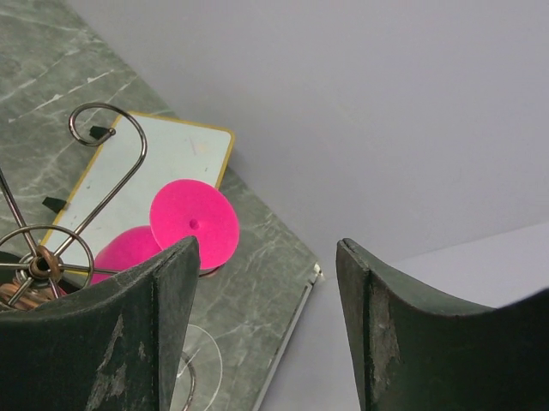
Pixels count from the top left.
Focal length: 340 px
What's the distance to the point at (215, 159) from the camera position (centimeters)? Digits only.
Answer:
56.1
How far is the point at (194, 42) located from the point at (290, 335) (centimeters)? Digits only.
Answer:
60.0
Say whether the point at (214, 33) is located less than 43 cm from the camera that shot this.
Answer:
No.
